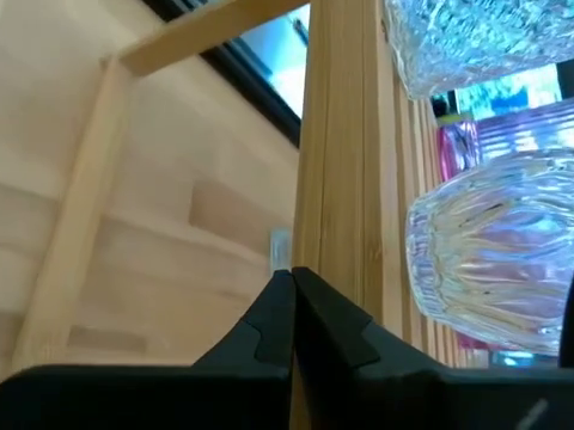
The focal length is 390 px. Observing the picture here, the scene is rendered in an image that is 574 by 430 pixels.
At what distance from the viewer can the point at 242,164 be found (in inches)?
14.44

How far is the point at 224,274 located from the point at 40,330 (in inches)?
6.08

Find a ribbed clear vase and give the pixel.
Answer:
[502, 250]

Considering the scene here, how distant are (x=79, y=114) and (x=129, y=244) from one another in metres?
0.084

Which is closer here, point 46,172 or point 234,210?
point 46,172

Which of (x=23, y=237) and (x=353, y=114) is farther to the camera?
(x=23, y=237)

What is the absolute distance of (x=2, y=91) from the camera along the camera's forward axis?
0.568 ft

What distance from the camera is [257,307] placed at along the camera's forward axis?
0.079m

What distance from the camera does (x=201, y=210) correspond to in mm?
305

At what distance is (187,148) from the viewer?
0.981 feet

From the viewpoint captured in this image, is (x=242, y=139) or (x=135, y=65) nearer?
(x=135, y=65)

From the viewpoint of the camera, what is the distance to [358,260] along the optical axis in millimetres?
114

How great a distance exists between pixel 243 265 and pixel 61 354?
0.176 meters

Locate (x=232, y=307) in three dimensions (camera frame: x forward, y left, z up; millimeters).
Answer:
(329, 47, -80)

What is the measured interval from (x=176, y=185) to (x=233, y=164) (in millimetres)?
82

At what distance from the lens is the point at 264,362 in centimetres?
5.8

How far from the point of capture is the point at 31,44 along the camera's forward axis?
188 mm

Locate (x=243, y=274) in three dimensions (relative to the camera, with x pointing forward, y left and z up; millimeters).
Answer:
(349, 40, -54)
